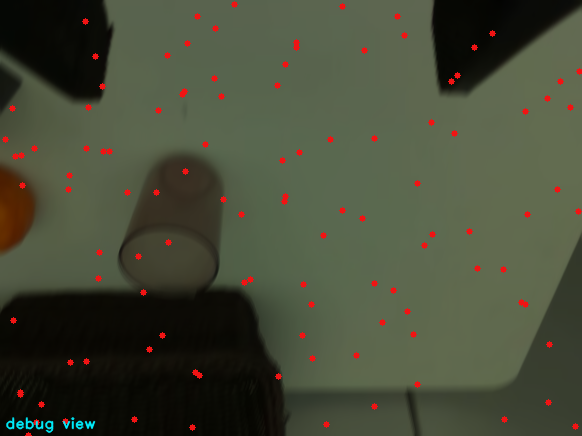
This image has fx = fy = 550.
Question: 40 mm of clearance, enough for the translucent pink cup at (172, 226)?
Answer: no

